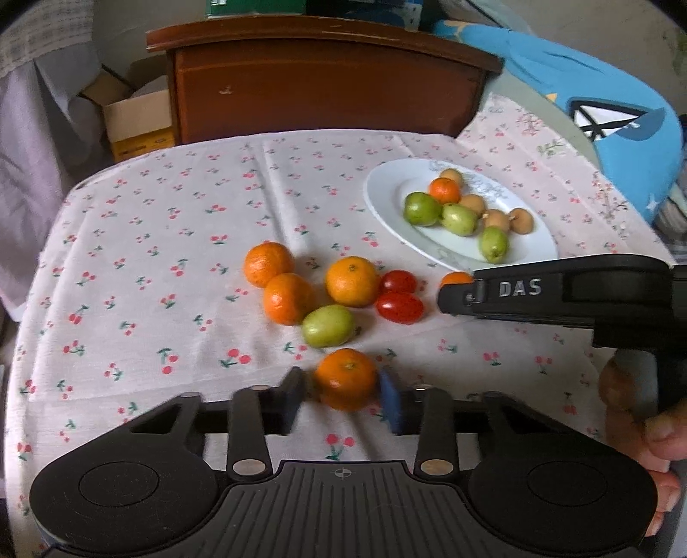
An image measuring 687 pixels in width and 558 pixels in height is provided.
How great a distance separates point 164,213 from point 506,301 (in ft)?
0.900

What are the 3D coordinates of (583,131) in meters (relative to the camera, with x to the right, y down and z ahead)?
(0.286, -0.199, 0.266)

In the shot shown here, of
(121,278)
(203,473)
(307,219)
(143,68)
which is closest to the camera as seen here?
(203,473)

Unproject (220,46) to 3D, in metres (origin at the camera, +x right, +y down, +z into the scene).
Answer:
(-0.141, -0.286, 0.261)

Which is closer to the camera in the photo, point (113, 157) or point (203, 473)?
point (203, 473)

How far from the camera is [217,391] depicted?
0.155 metres

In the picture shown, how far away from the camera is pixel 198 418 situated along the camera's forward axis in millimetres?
80

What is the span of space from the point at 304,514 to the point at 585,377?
0.753 ft

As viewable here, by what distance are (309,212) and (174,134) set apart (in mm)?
245

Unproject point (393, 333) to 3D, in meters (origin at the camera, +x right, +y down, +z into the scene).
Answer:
(0.030, 0.022, 0.195)

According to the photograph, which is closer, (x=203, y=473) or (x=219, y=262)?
(x=203, y=473)

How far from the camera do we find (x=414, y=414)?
0.318 ft

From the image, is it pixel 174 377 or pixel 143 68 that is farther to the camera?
pixel 143 68

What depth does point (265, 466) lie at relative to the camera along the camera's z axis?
6.1 cm

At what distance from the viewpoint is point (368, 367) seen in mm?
153

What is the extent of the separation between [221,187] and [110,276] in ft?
0.459

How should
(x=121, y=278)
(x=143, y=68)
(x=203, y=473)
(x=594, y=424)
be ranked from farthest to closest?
1. (x=143, y=68)
2. (x=121, y=278)
3. (x=594, y=424)
4. (x=203, y=473)

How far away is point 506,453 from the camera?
0.200 ft

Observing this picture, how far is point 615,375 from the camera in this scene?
0.100m

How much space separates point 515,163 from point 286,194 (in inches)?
12.62

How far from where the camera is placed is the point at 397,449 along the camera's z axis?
147 millimetres

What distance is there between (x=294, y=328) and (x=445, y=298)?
9.2 centimetres

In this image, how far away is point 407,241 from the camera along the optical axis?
9.20 inches
